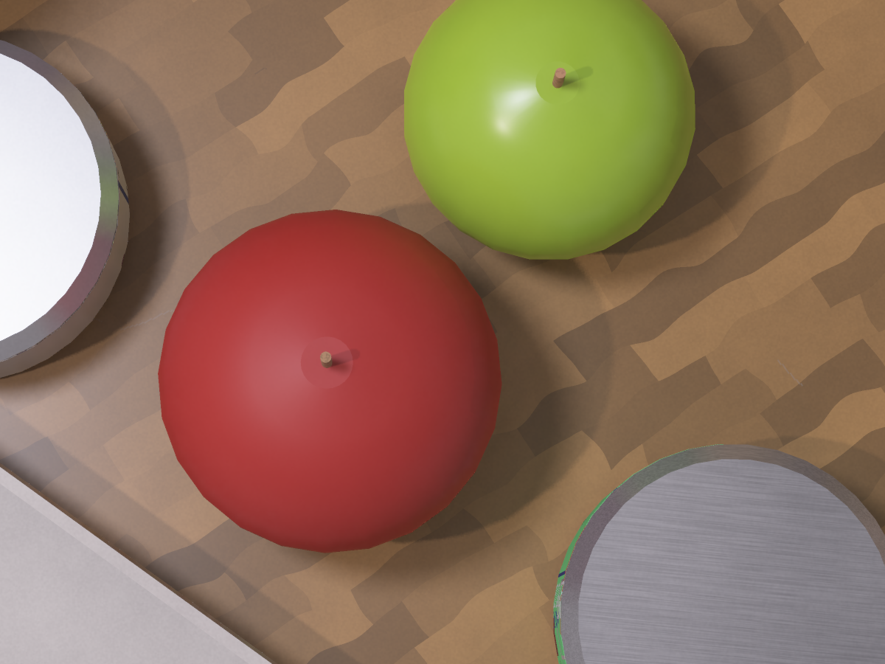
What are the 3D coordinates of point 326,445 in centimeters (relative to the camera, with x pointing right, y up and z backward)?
(-2.6, -2.6, -57.6)

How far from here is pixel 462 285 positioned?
0.60m

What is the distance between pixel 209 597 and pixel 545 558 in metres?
0.09

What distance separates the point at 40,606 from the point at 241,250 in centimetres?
11.3

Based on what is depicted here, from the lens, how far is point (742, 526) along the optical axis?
614 millimetres

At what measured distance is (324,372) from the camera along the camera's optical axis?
0.58 m

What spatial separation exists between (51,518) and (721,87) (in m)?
0.21

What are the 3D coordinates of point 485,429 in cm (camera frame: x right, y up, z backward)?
(1.0, -2.3, -60.0)

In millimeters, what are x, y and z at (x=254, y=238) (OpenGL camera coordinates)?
(-45, 22, -598)

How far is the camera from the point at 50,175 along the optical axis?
0.62 metres

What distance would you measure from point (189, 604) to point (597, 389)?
121 millimetres

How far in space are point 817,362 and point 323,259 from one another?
145 mm

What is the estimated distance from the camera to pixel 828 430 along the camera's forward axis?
65.3 cm

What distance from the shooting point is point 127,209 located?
64.7cm

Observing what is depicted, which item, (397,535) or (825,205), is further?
(825,205)

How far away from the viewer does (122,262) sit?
2.135 feet

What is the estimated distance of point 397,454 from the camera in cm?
58.0

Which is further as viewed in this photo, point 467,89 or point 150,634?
point 150,634

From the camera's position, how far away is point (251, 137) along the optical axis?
66.0 centimetres

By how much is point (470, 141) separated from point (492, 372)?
0.06 metres
